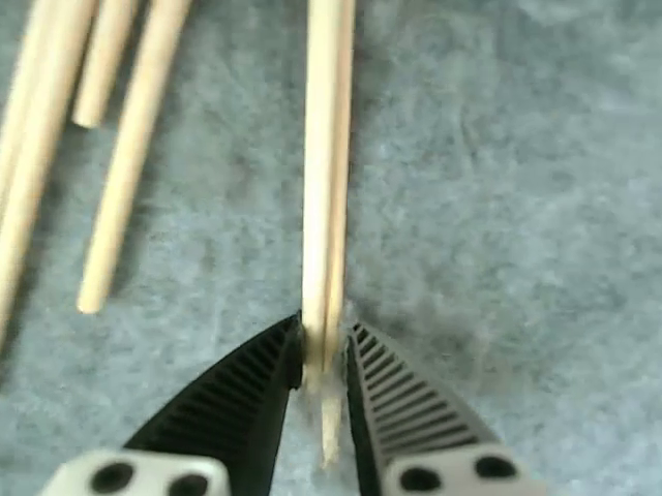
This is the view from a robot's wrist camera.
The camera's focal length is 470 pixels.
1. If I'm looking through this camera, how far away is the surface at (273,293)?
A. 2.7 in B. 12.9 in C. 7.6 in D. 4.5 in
D
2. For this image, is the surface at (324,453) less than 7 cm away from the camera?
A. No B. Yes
A
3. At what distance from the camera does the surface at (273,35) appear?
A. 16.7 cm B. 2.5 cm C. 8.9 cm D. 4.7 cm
C
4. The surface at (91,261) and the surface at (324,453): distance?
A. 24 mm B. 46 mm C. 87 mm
C
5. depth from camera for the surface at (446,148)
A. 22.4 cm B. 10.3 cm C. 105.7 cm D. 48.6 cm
B
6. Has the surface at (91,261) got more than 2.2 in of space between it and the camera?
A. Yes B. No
A
